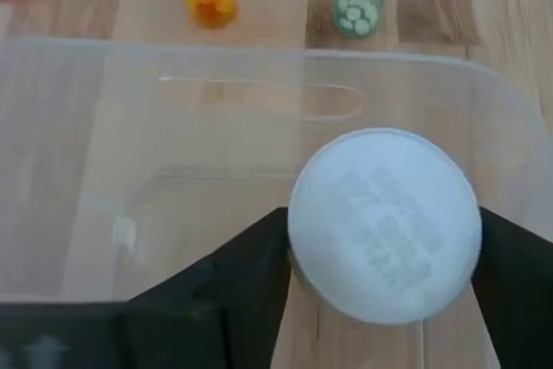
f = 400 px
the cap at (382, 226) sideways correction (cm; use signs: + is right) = +0.1
